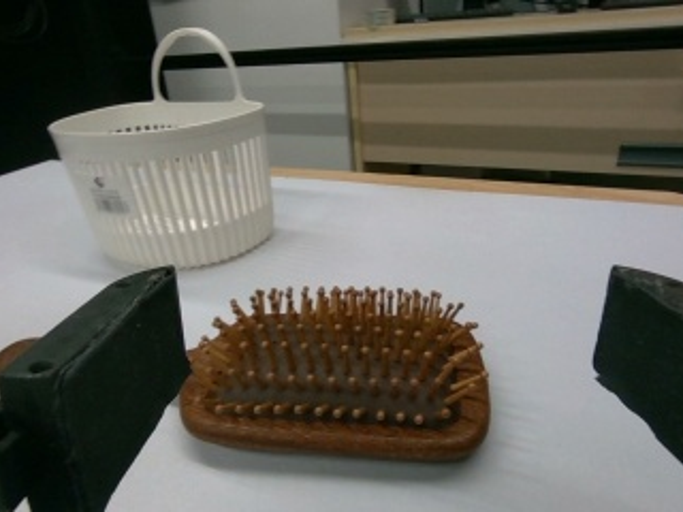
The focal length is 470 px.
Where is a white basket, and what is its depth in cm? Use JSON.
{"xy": [167, 165], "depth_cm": 29.4}
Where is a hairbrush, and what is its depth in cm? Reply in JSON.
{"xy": [342, 372], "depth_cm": 18.7}
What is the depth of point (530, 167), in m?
1.408
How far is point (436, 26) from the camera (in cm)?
134.2
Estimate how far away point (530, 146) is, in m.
1.378
